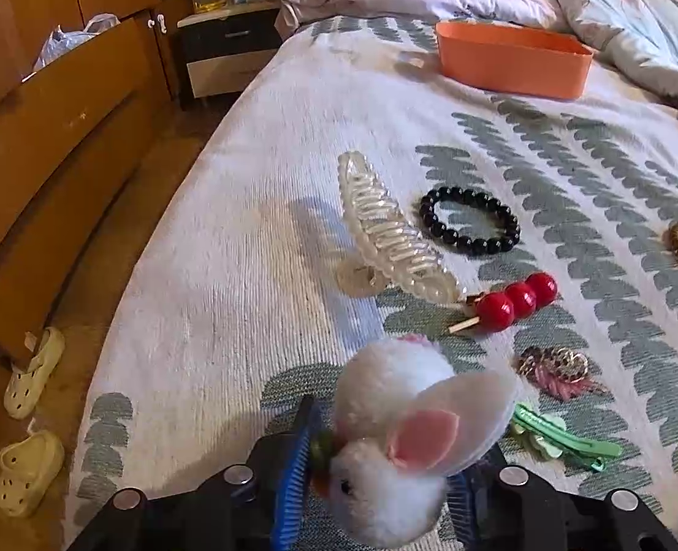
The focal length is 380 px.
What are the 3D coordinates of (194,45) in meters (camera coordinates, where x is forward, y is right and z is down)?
(1.228, -0.587, -0.920)

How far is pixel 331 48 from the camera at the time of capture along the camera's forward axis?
0.520 meters

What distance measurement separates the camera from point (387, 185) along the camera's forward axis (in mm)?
256

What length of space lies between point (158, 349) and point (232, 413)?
2.64 inches

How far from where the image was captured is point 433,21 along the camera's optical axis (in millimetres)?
688

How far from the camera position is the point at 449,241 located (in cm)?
21.8

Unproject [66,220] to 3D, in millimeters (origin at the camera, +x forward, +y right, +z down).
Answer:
(713, -638, -142)

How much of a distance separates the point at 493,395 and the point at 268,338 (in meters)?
0.124

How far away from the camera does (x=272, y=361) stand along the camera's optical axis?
0.168m

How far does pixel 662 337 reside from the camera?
0.161 meters

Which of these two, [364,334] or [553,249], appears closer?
[364,334]

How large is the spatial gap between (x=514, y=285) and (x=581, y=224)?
107 millimetres

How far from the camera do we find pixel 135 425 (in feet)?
0.523

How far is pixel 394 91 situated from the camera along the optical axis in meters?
0.374

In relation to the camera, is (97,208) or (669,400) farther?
(97,208)

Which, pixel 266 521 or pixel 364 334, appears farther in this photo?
pixel 364 334

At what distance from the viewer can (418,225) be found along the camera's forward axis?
0.231 metres

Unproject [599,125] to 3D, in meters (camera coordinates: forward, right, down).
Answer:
(0.310, 0.269, -0.167)

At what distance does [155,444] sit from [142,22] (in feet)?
4.867

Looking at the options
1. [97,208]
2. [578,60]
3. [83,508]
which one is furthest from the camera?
[97,208]

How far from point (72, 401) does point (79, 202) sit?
1.516 feet

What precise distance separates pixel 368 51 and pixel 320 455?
1.754ft

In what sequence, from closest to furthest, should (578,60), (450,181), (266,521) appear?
1. (266,521)
2. (450,181)
3. (578,60)
